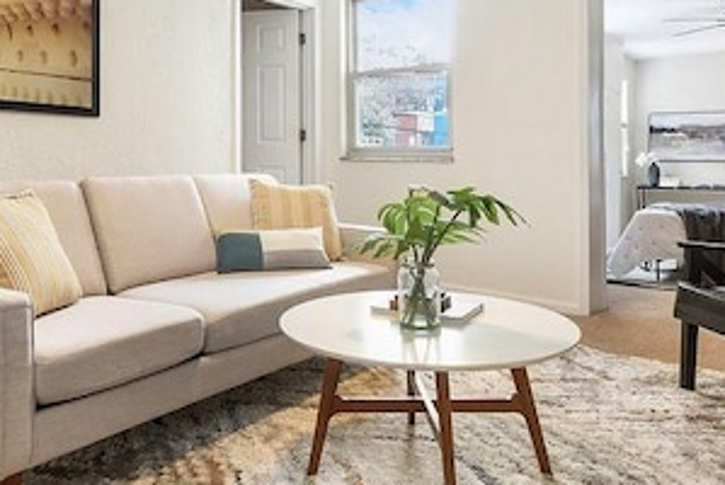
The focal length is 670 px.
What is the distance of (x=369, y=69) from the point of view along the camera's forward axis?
5191mm

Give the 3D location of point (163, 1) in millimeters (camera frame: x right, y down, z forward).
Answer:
(-1240, -1501, 3907)

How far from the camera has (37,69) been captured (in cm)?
327

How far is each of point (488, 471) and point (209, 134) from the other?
294 cm

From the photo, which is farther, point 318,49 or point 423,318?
point 318,49

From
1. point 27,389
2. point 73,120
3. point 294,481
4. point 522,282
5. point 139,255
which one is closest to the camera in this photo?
point 27,389

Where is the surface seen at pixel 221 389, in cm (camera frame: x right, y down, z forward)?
(-49, 48, 235)

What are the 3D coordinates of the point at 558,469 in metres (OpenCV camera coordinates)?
(0.57, 0.66, 2.19)

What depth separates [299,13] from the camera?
16.8ft

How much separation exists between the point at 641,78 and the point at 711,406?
6.96 meters

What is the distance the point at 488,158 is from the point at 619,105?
447cm

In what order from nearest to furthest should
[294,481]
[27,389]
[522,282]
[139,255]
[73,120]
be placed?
[27,389], [294,481], [139,255], [73,120], [522,282]

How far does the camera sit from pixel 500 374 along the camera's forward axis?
3.07 meters

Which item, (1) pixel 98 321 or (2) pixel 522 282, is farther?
(2) pixel 522 282

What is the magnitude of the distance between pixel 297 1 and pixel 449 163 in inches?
67.5

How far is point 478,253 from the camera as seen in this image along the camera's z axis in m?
4.69

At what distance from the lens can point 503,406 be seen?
2.05 m

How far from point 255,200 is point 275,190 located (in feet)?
0.35

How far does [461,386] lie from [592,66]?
7.73ft

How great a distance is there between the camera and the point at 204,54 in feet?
13.8

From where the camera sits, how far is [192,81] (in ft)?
13.6

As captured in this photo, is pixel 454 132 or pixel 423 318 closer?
pixel 423 318

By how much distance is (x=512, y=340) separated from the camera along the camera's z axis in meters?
2.00
